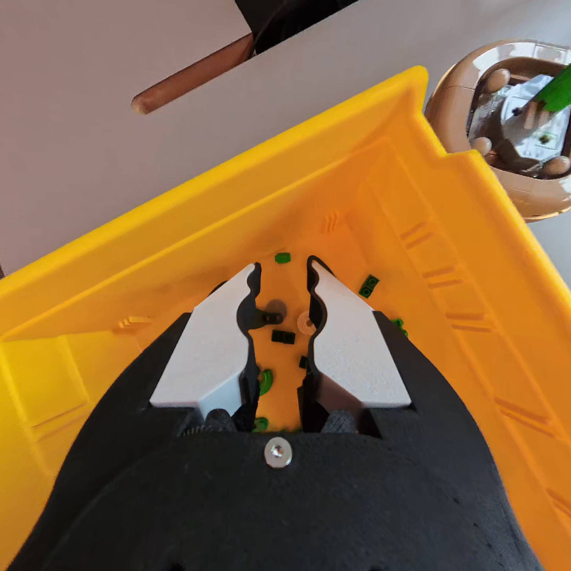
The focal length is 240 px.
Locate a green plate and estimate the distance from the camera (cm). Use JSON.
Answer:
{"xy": [368, 285], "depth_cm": 17.3}

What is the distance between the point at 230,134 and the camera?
0.19 m

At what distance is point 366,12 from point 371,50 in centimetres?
3.3

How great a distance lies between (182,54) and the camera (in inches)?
7.88

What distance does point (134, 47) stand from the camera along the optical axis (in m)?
0.20

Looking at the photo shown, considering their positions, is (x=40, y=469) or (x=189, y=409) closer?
(x=189, y=409)

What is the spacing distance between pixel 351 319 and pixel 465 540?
0.06m

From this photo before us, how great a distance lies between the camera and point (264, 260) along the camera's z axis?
17.9 centimetres

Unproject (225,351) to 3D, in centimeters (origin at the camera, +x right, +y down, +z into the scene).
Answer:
(-2.0, 2.1, 7.8)

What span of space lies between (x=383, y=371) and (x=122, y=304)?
14.0 cm

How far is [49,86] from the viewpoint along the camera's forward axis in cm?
20.5

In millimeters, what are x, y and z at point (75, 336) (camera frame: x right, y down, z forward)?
(-124, 30, 141)

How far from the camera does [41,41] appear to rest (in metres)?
0.21

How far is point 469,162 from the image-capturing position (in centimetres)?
7.9

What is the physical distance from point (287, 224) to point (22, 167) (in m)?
0.24

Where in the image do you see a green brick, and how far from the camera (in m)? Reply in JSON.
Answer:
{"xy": [282, 257], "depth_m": 0.173}

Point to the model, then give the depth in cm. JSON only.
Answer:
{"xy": [457, 98], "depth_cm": 13.0}

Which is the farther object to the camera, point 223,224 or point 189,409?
point 223,224

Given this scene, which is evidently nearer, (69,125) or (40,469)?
(40,469)

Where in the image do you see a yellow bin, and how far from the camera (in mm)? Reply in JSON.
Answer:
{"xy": [216, 197], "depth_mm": 92}

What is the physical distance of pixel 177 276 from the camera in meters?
0.14

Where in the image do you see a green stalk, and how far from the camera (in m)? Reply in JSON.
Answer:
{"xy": [556, 89], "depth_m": 0.118}
